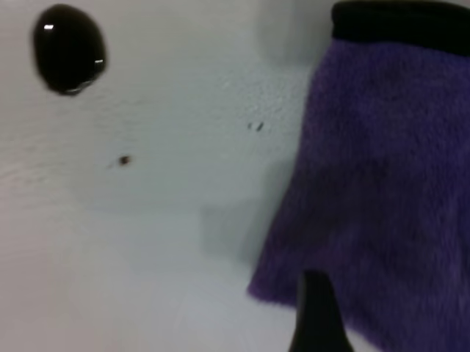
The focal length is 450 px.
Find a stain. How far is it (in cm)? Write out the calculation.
Pixel: (70, 47)
Edges: (41, 14), (92, 83)
Apparent size = sqrt((92 - 41)**2 + (83 - 14)**2) = 86 px
Actual size ~ 3.2 cm
Distance = focal length * actual size / apparent size = 450 * 3.2 / 86 = 16.7 cm
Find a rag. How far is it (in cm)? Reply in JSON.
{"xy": [382, 183], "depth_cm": 17.0}
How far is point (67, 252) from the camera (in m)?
0.193
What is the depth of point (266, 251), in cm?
18.3
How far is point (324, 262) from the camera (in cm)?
17.6
